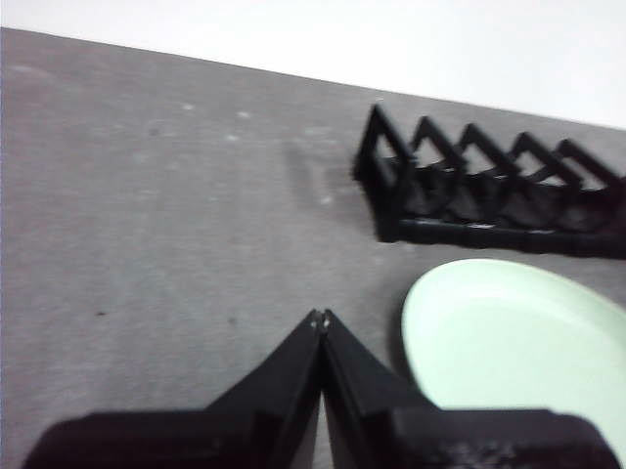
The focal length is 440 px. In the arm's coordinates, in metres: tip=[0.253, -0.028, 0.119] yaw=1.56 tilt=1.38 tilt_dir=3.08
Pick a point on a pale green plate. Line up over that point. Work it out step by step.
Pale green plate: pixel (501, 334)
Spot straight below the gripper: below the picture
Error right in the picture ~ 0.154 m
Error up in the picture ~ 0.130 m
Picture right, in the arm's axes = (cos(yaw), sin(yaw)) = (cos(1.56), sin(1.56)) = (0.011, 1.000)
Picture up, in the arm's axes = (-sin(yaw), cos(yaw)) = (-1.000, 0.011)
Move = error right * picture right + error up * picture up = 0.154 * (0.011, 1.000) + 0.130 * (-1.000, 0.011) = (-0.128, 0.155) m
Target = tip + move = (0.253, -0.028) + (-0.128, 0.155) = (0.125, 0.127) m
Distance to move = sqrt((-0.128)**2 + 0.155**2) = 0.201 m
Lined up already (within 0.02 m)? 0.201 >= 0.02, so no
